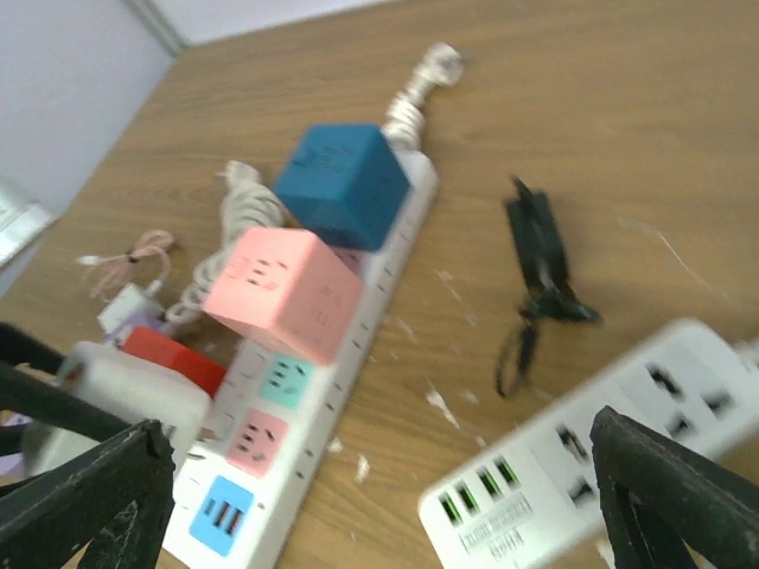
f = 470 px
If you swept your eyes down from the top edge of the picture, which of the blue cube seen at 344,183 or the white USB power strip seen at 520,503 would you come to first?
the blue cube
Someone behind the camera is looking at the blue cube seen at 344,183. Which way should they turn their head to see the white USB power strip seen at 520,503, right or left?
right
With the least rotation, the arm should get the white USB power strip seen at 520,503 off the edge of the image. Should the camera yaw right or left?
left
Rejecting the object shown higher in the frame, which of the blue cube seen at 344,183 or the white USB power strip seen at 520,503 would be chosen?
the white USB power strip
